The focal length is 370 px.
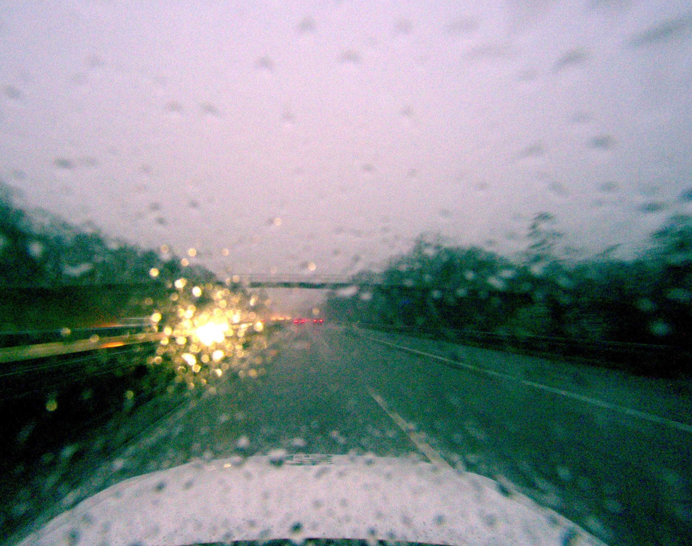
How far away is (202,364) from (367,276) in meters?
33.3

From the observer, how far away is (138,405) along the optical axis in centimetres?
591

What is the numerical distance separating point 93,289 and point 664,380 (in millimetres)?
47998

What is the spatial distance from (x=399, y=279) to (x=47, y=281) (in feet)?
134

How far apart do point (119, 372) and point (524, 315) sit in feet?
140

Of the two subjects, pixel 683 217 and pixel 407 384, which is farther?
pixel 683 217

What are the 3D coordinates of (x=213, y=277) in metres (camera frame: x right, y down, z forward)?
(-15.39, 0.49, 41.04)

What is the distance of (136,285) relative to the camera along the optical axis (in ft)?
131

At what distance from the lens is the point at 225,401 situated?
252 inches

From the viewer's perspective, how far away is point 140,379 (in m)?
7.45

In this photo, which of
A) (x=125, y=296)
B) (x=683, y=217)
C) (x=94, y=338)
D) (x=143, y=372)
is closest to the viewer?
(x=94, y=338)

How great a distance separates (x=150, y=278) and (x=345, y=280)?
2248cm

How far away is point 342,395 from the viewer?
7049mm

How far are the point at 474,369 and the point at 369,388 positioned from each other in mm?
5196

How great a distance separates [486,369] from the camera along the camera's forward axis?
11053 millimetres

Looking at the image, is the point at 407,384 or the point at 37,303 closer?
the point at 407,384

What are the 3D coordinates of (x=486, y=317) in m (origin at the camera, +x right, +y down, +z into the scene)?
(17.22, 5.63, 48.22)

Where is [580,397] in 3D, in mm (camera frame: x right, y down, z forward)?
(4363, 2340, 7335)

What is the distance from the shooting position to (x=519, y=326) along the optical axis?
135 ft

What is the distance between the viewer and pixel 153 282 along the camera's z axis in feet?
132

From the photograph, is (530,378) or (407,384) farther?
(530,378)

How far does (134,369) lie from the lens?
8.72m

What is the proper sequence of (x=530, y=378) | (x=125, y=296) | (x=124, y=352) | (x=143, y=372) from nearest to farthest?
(x=124, y=352) → (x=143, y=372) → (x=530, y=378) → (x=125, y=296)
